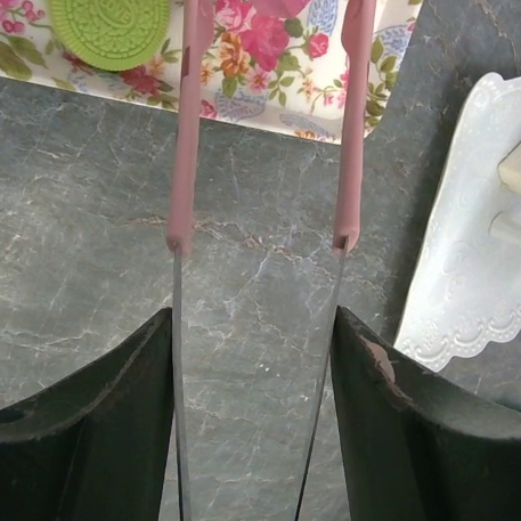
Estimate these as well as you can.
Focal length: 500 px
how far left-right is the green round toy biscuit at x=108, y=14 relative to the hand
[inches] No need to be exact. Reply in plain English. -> Should be 2 inches to the left.
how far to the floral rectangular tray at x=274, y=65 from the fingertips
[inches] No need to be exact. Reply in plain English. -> The floral rectangular tray at x=274, y=65 is 5 inches away.
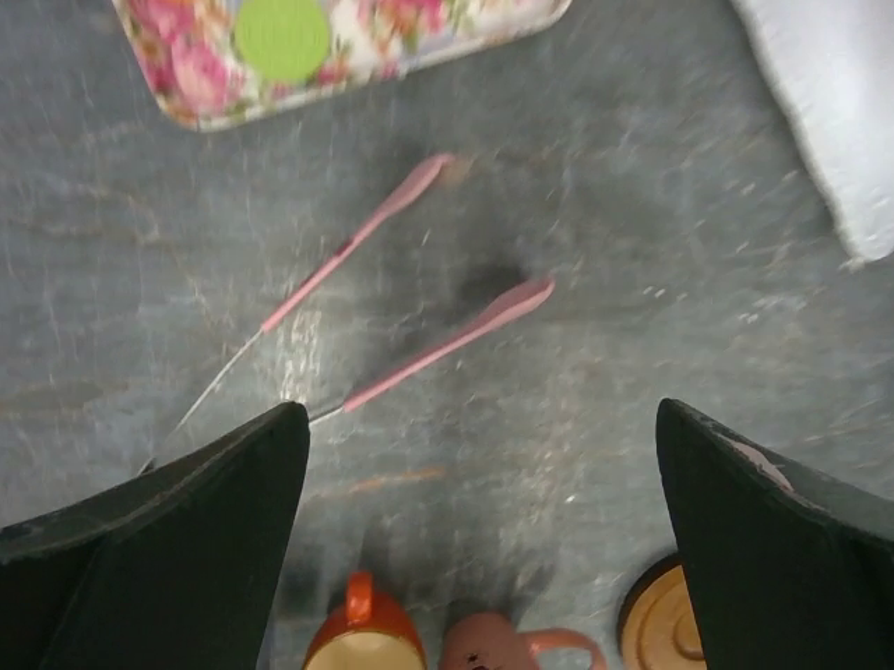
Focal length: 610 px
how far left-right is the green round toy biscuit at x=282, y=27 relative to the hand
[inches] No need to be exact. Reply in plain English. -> Should be 4 inches to the left.
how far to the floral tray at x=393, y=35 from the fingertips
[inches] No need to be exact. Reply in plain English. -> The floral tray at x=393, y=35 is 9 inches away.
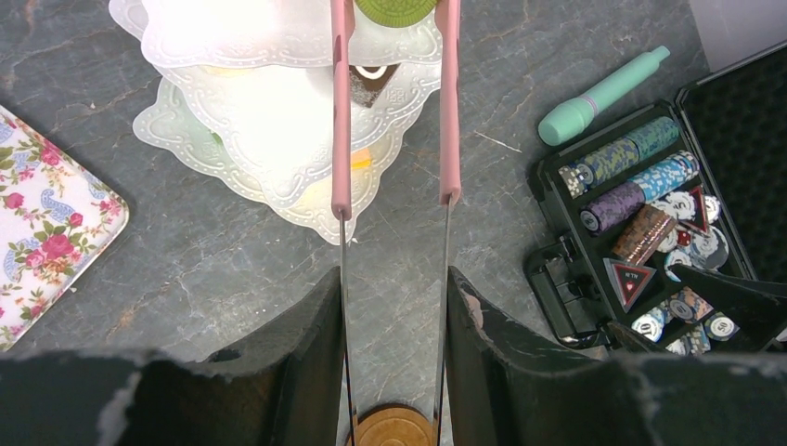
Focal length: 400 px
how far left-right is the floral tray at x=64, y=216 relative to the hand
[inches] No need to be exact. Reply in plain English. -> Should be 13 inches to the left.
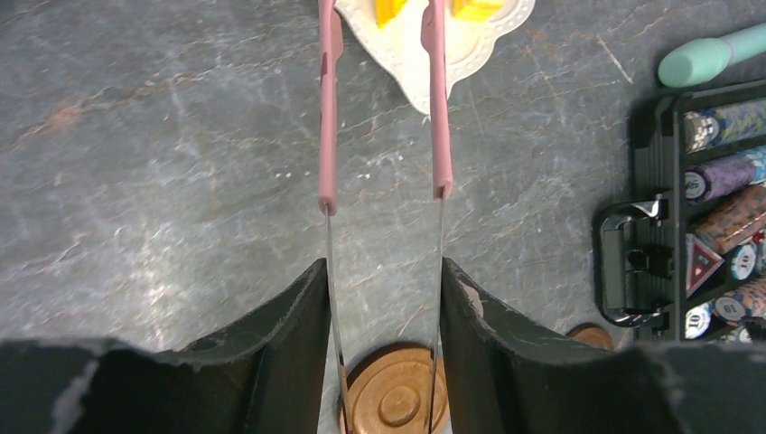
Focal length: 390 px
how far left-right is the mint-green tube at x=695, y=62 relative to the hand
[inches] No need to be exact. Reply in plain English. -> Should be 12 inches to the right.
